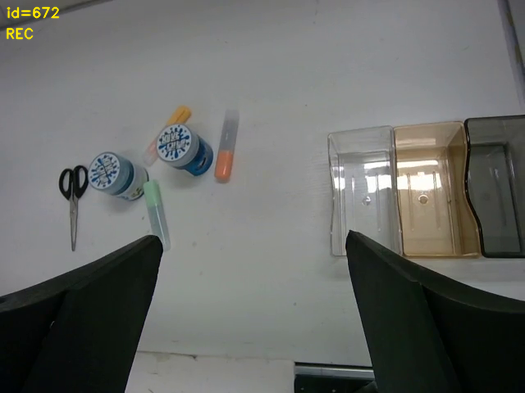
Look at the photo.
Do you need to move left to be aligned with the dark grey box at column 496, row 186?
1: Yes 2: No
2: No
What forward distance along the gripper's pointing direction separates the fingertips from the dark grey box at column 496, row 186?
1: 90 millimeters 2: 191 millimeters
2: 191 millimeters
